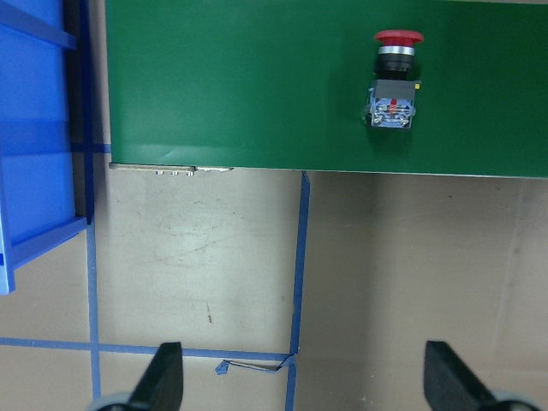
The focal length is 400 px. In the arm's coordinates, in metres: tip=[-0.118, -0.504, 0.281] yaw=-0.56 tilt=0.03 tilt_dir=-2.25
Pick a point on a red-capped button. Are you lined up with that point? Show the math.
Red-capped button: at (390, 38)
Going straight down, the gripper lands at: (290, 221)
Error right in the image ≈ 0.083 m
Error up in the image ≈ 0.170 m
Image right, in the arm's axes = (cos(yaw), sin(yaw)) = (cos(-0.56), sin(-0.56)) = (0.847, -0.531)
Image up, in the arm's axes = (-sin(yaw), cos(yaw)) = (0.531, 0.847)
Move = error right * image right + error up * image up = 0.083 * (0.847, -0.531) + 0.170 * (0.531, 0.847) = (0.161, 0.100) m
Goal = tip + move = (-0.118, -0.504) + (0.161, 0.100) = (0.043, -0.404) m
Distance to move = sqrt(0.161^2 + 0.100^2) = 0.190 m
Lined up (within 0.02 m)? 0.190 >= 0.02, so no
